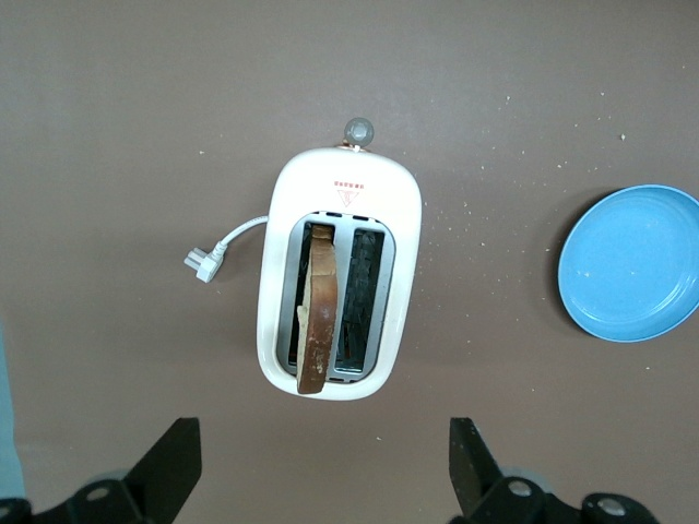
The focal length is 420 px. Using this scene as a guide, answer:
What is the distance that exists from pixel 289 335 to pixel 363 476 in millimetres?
331

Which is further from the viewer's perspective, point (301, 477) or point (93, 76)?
point (301, 477)

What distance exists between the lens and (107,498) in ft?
0.332

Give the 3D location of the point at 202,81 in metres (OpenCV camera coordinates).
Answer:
(-0.165, -0.204, 0.463)

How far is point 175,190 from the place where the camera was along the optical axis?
488 millimetres

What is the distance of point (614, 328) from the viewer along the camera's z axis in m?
0.541

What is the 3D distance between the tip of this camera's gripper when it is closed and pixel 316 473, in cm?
48.0

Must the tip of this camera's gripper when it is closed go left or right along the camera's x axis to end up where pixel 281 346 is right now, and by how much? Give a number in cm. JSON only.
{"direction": "left", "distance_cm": 5.2}

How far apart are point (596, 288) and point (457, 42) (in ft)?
1.133

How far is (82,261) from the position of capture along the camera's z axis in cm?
50.3

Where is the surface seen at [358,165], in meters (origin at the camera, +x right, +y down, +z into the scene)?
(0.005, -0.081, 0.337)

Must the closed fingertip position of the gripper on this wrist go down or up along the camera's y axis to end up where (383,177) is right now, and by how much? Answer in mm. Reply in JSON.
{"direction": "up", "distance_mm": 134}

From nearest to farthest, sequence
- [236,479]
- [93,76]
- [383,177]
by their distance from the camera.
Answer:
[383,177]
[93,76]
[236,479]

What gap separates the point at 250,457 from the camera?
0.576 meters

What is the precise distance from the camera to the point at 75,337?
525 millimetres

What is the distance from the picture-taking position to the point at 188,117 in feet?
1.544

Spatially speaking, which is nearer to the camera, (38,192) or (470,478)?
(470,478)

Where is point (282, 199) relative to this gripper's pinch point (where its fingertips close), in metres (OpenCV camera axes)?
(-0.046, -0.117, 0.176)

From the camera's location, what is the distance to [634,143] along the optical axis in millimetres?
502

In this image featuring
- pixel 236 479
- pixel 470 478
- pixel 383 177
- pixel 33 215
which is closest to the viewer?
pixel 470 478

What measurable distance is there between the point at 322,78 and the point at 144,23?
19.6cm

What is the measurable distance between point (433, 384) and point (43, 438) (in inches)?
20.58

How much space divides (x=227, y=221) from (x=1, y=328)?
12.38 inches

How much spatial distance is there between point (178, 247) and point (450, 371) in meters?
0.378

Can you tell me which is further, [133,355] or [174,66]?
[133,355]

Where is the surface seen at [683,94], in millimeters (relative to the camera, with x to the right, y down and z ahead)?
(386, -202, 492)

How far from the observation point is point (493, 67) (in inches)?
18.68
